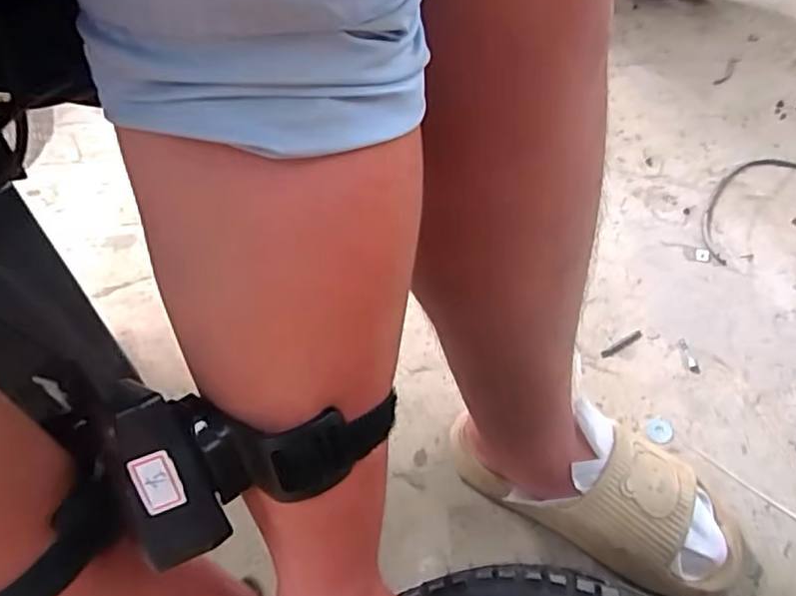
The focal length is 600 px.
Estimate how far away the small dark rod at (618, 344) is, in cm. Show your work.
Endpoints: (600, 356), (642, 332)
Real span ≈ 5.8 cm
Span in pixels = sqrt((642 - 600)^2 + (356 - 332)^2) = 48 px
Depth = focal length * real span / span in pixels = 600 * 5.8 / 48 = 72.5 cm
